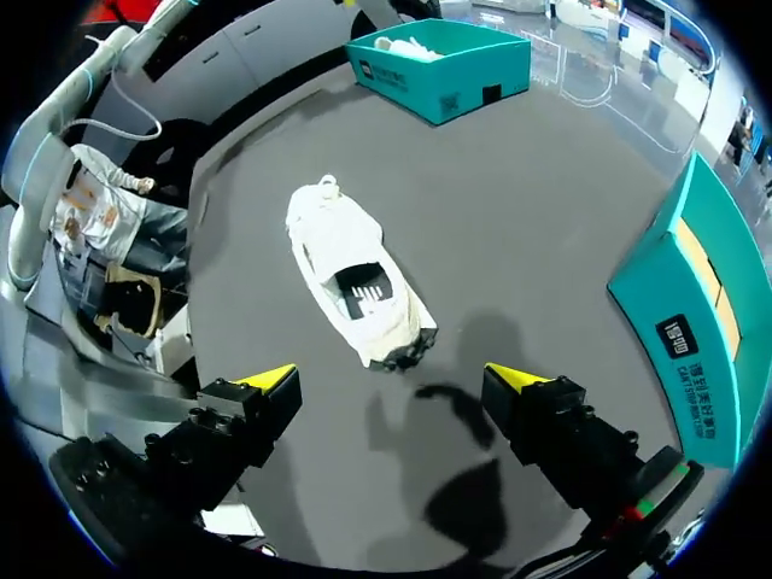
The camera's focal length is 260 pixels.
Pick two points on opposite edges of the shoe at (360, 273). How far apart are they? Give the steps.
True size: about 8.5 cm
Opposite edges: (315, 299), (391, 256)
Size in the image = sqrt((391 - 315)^2 + (299 - 256)^2) = 87 px
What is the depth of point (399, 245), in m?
0.34
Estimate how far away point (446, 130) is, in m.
0.41
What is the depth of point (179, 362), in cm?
62.9
